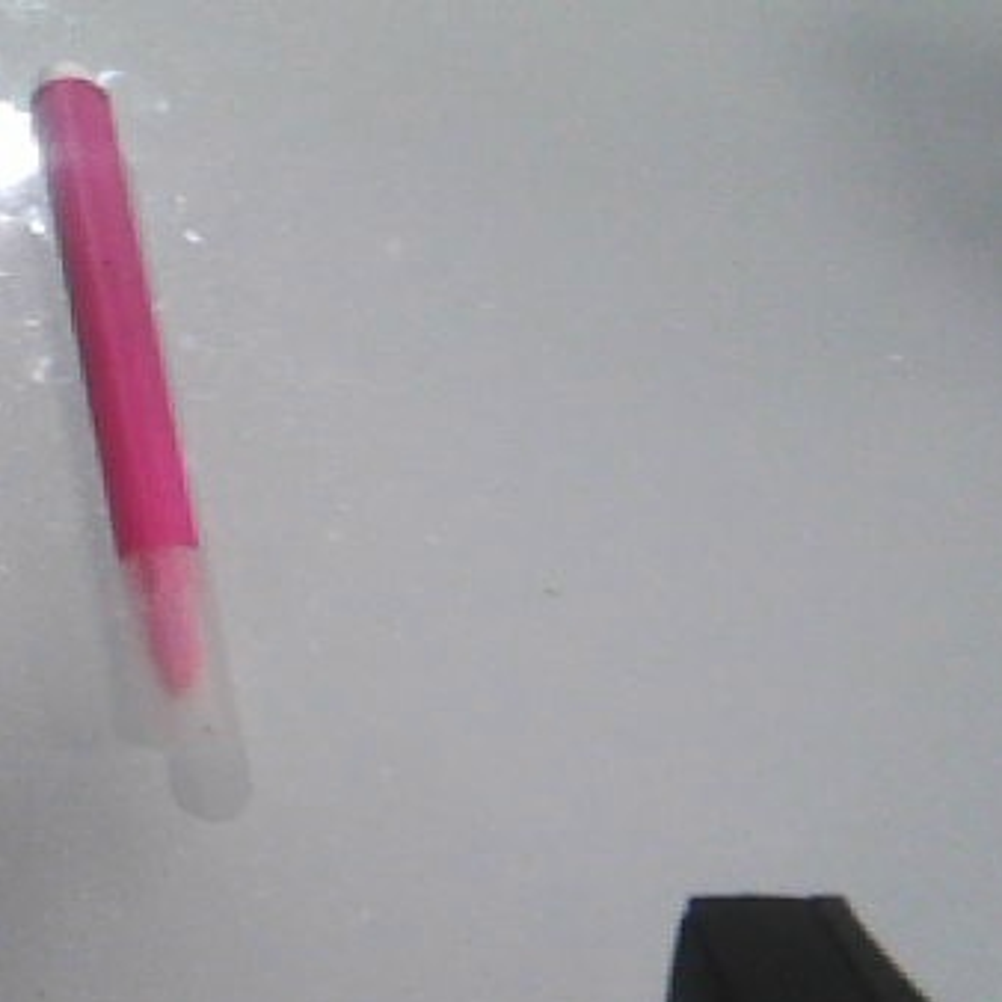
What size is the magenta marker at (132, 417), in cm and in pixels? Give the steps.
Physical size ≈ 14.6 cm
Endpoints: (62, 66), (211, 810)
Apparent size = √((211 - 62)² + (810 - 66)²) = 759 px
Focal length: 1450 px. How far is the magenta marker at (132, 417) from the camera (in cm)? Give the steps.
Distance = focal length × physical size / apparent size = 1450 × 14.6 / 759 = 27.9 cm
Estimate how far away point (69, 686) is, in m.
0.272
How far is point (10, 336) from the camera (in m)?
0.285
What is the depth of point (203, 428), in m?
0.282
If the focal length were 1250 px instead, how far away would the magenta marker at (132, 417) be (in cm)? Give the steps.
Distance = focal length × physical size / apparent size = 1250 × 14.6 / 759 = 24.0 cm
